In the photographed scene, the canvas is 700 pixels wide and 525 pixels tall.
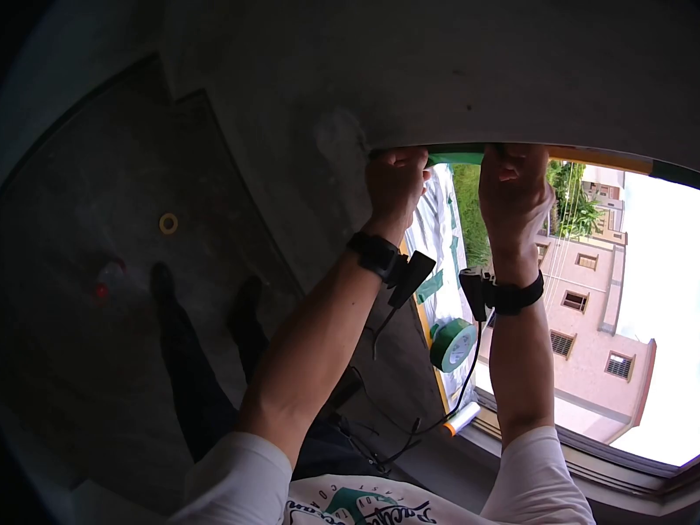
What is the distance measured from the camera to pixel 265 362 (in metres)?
0.25

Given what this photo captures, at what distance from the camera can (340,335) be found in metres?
0.27

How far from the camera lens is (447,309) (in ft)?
1.80

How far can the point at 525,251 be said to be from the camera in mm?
244

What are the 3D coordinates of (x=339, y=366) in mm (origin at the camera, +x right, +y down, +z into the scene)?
(-12, 111, 274)

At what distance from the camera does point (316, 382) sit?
0.830 feet

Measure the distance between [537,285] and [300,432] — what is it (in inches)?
11.93

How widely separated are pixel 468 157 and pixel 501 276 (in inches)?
6.81

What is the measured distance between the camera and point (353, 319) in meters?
0.27

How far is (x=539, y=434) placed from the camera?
205 millimetres

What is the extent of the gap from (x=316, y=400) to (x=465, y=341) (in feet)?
1.48

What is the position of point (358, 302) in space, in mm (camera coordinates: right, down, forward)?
(9, 42, 276)

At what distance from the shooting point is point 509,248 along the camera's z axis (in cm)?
24.6

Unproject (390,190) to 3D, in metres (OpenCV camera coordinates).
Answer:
(0.045, -0.083, 0.298)

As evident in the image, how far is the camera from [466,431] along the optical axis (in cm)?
77.9

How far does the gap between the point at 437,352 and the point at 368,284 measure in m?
0.36
